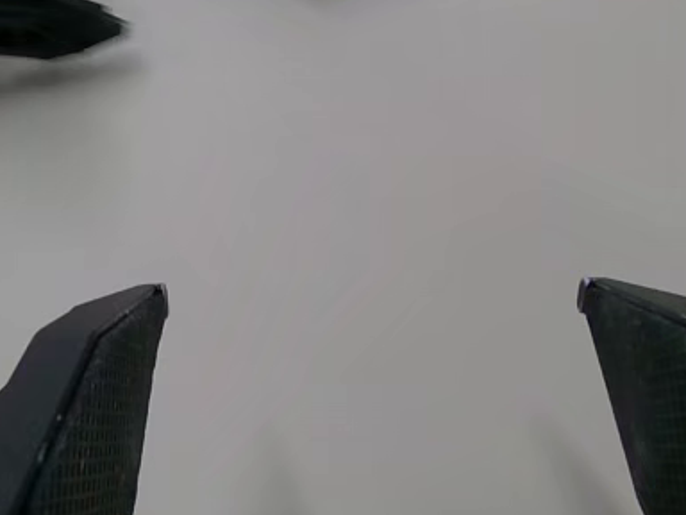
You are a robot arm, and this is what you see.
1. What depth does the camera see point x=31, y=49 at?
25.5 centimeters from the camera.
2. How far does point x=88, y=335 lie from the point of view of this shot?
I'd estimate 7.5 centimeters.
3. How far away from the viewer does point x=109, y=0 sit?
Point x=109, y=0 sits about 29.7 centimeters away.
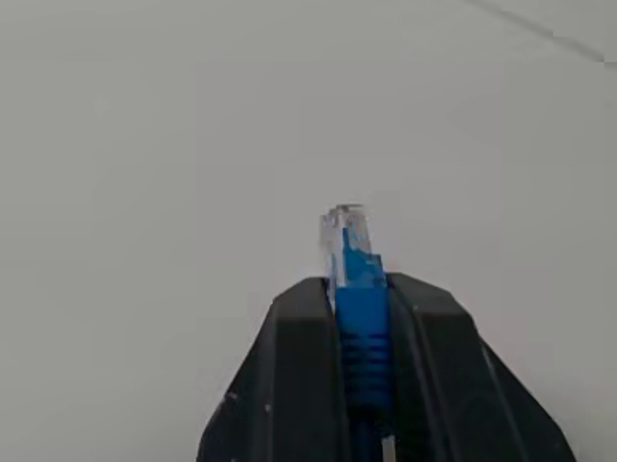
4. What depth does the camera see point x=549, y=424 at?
6.6 centimeters from the camera.
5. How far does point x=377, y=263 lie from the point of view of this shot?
I'd estimate 9.3 centimeters.
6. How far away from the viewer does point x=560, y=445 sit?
Point x=560, y=445 sits about 6.4 centimeters away.
